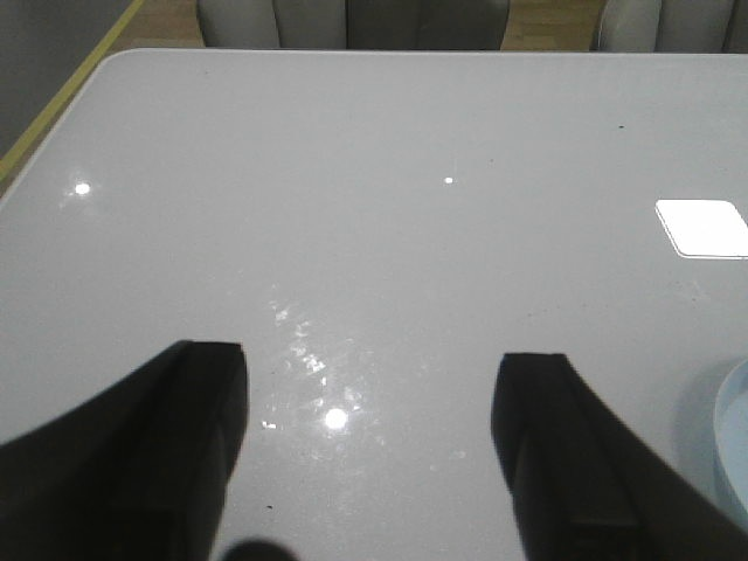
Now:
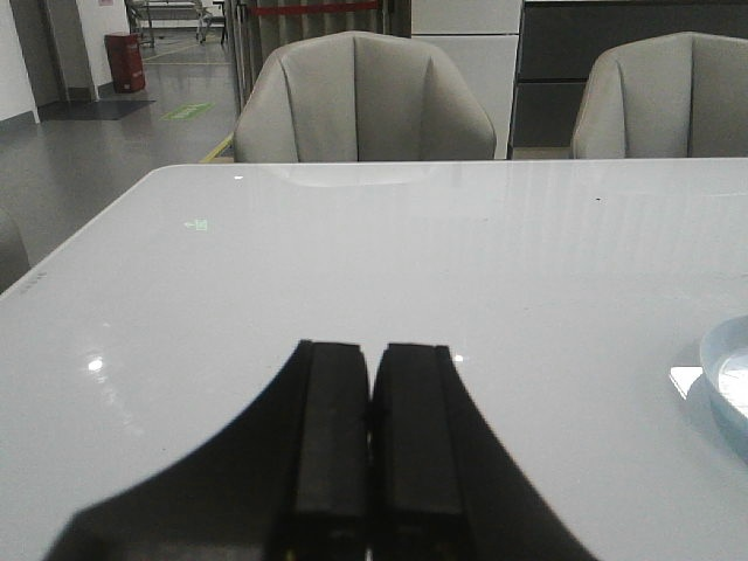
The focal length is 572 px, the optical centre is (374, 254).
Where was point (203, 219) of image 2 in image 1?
[171, 144]
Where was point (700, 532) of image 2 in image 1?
out of view
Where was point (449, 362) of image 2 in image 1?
on the gripper
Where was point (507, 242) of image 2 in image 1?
[514, 196]
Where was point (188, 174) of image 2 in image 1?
[149, 64]
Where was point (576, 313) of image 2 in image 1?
[581, 316]
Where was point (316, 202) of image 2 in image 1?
[299, 119]
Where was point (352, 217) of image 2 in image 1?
[340, 148]
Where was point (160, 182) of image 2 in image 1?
[117, 78]
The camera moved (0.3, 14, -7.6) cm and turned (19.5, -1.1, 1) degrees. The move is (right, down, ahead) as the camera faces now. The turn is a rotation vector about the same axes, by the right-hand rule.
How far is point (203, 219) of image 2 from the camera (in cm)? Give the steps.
Match in image 1: (171, 144)
Lens distortion: small
With the camera's turn undone = (171, 144) rotated by (-19.5, 1.1, -1) degrees = (184, 344)
Parallax in y = 344 - 219 = 125 px
Pixels from centre = 344 - 254 = 90 px
Depth = (focal length * move down - pixels from centre * move ahead) / parallax = (572 * 14 - 90 * (-7.6)) / 125 = (8008 - (-684)) / 125 = 8692 / 125 = 69.5 cm
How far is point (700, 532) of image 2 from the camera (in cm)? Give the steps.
Match in image 1: out of view, so can't triangulate
Estimated depth: about 28.9 cm
